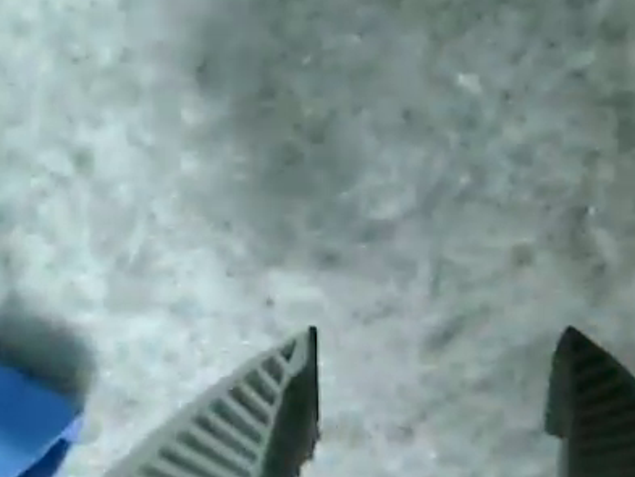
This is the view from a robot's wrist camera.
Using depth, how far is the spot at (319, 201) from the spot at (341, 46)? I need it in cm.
Looks like 2.7 cm.
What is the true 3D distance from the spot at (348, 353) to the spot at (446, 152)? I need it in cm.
Estimated: 4.7 cm.
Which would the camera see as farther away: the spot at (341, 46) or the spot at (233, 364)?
Farther: the spot at (233, 364)
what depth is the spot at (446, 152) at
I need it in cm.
Depth: 12.0 cm.
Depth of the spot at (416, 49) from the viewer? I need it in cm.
About 11.1 cm.
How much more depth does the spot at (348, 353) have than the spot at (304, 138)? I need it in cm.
Something like 2.5 cm.
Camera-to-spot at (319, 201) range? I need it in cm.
Depth: 12.5 cm.
